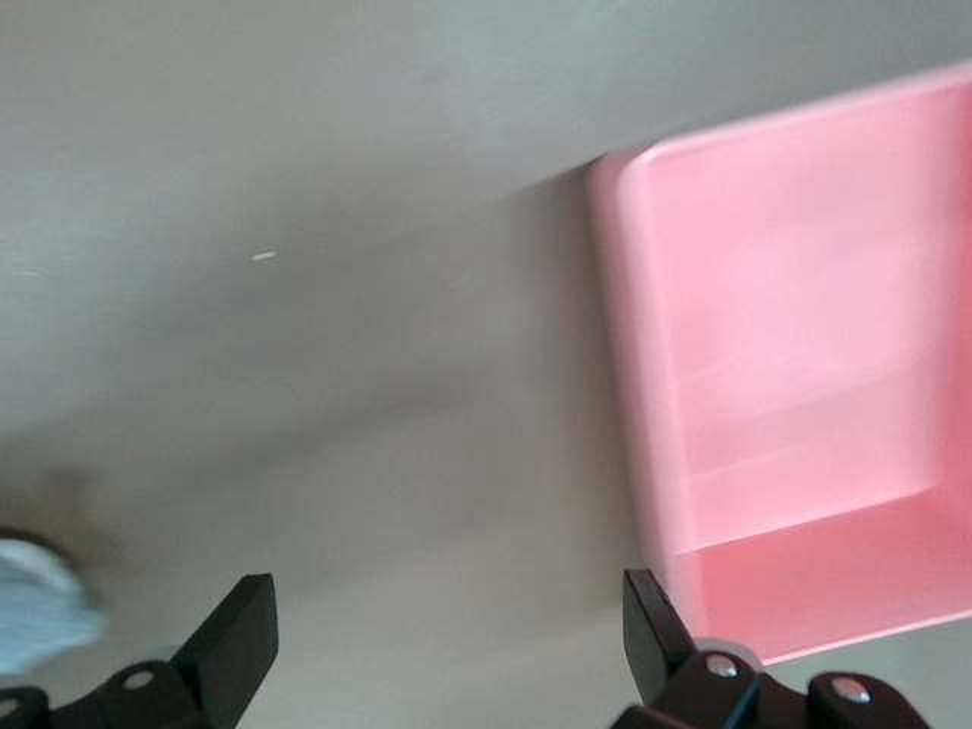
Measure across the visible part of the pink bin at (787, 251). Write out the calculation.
Actual size ≈ 32.6 cm
Edge pixels: (779, 113), (857, 640)
Apparent size = √((857 - 779)² + (640 - 113)²) = 533 px
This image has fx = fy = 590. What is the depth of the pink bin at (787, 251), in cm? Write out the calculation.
Distance = focal length · actual size / apparent size = 590 · 32.6 / 533 = 36.1 cm
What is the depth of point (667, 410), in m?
0.403
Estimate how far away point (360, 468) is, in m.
0.399
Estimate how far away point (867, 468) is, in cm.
43.8
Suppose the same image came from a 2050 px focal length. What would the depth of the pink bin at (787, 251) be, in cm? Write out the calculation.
Distance = focal length · actual size / apparent size = 2050 · 32.6 / 533 = 125.4 cm
